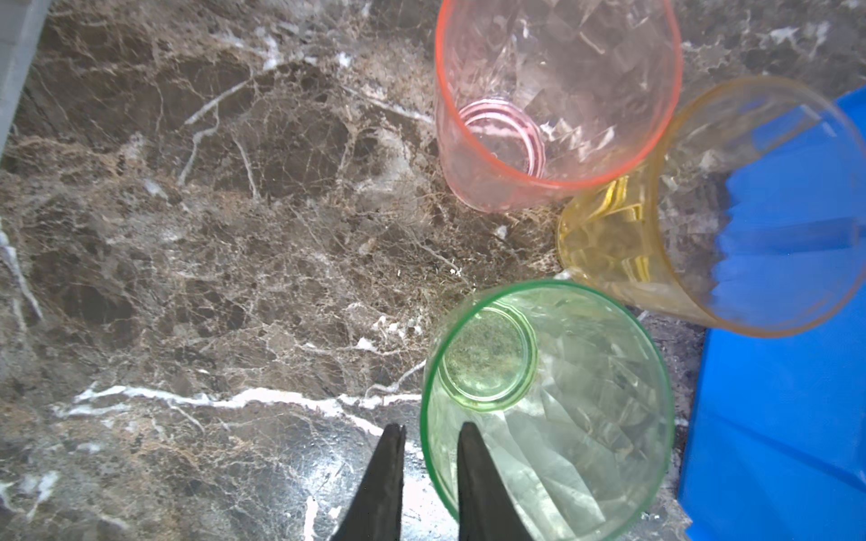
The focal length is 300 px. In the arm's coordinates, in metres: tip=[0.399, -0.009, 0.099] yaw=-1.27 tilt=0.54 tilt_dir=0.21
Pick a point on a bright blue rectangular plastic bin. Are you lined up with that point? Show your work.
Bright blue rectangular plastic bin: pixel (772, 422)
Where the gripper would land: (425, 436)
Gap right in the image ≈ 0.171 m
Gap up in the image ≈ -0.016 m (measured in the arm's xy plane; from this camera angle, the point appears above the landing spot)
Image right, in the arm's axes = (cos(yaw), sin(yaw)) = (cos(-1.27), sin(-1.27)) = (0.296, -0.955)
Image up, in the arm's axes = (-sin(yaw), cos(yaw)) = (0.955, 0.296)
Move = gap right × image right + gap up × image up = 0.171 × (0.296, -0.955) + (-0.016) × (0.955, 0.296) = (0.035, -0.168) m
Goal = tip + move = (0.399, -0.009) + (0.035, -0.168) = (0.434, -0.177) m
Length of the move = √(0.035² + (-0.168)²) = 0.172 m
Lined up (within 0.02 m)? 0.172 ≥ 0.02, so no
